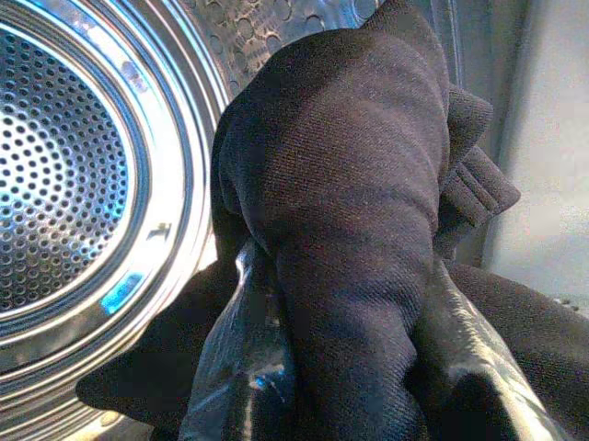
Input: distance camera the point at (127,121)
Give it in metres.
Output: Roughly 0.496 m.
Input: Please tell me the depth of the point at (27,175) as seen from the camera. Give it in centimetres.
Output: Around 44.5 cm.
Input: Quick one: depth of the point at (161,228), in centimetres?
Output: Roughly 52.6 cm from the viewpoint.
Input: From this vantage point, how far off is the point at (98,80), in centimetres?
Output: 47.3 cm.
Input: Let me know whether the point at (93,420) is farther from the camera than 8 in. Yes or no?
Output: Yes.
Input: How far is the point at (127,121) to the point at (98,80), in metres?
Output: The distance is about 0.058 m.
